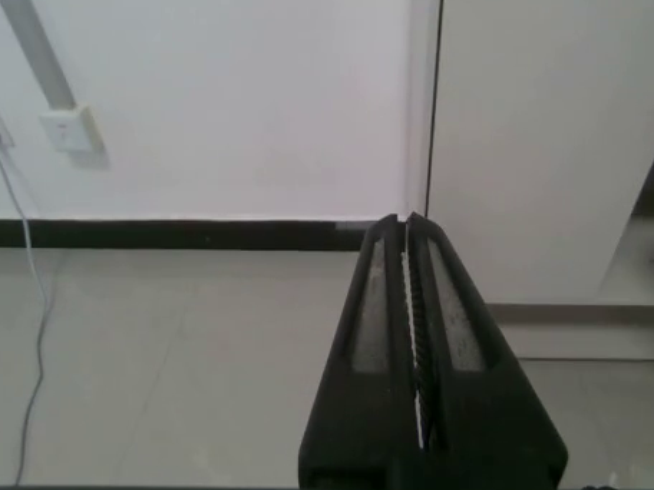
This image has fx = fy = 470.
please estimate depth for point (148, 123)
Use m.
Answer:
about 0.765 m
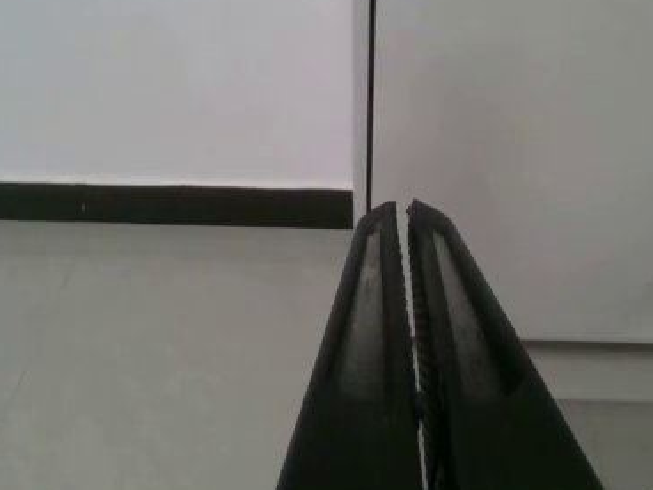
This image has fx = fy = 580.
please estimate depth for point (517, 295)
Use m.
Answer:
about 0.464 m
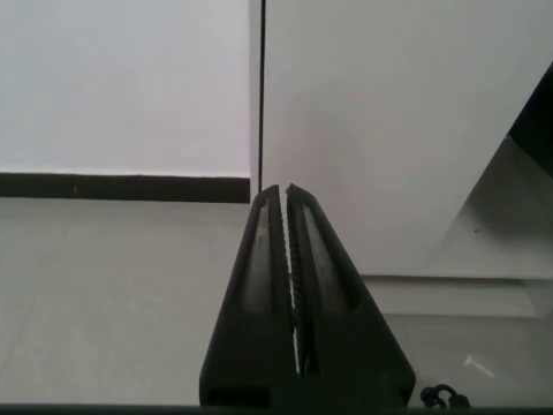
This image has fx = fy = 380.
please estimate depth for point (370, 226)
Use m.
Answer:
about 0.450 m
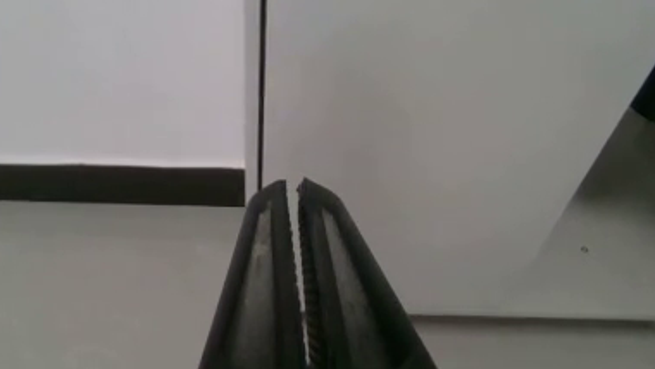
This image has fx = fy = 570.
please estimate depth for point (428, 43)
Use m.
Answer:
about 0.332 m
